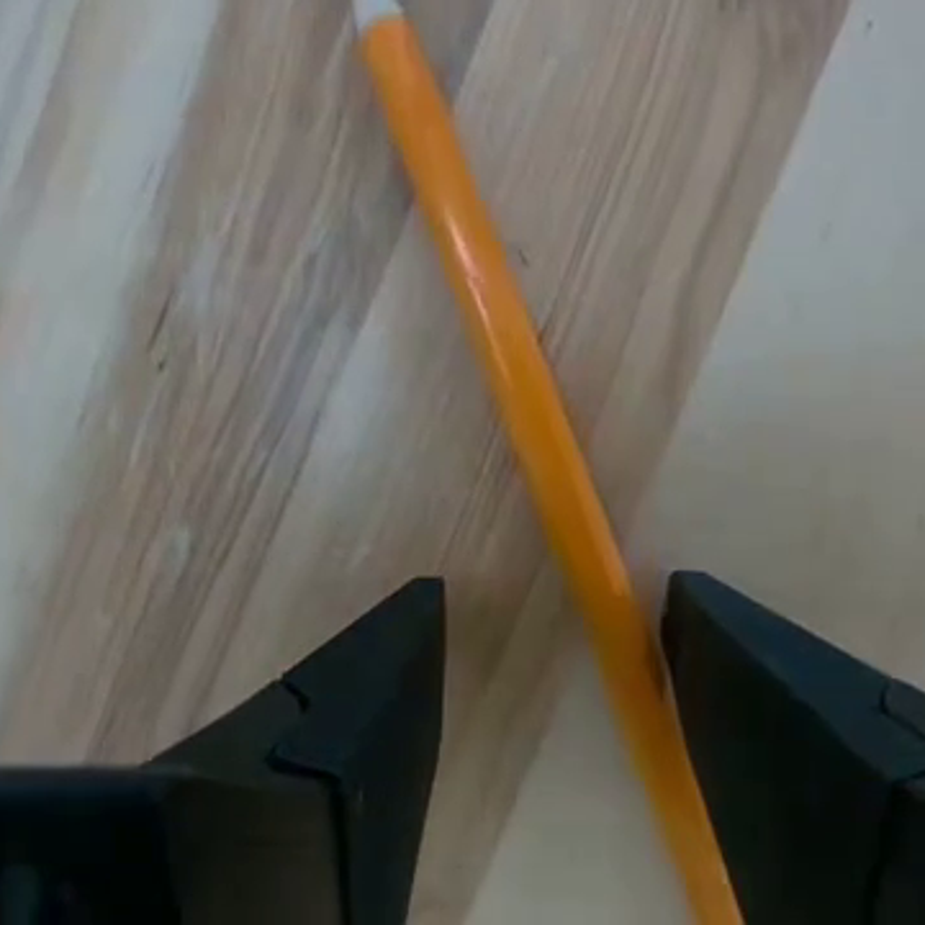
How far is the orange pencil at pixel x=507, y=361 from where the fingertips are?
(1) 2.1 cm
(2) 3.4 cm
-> 2
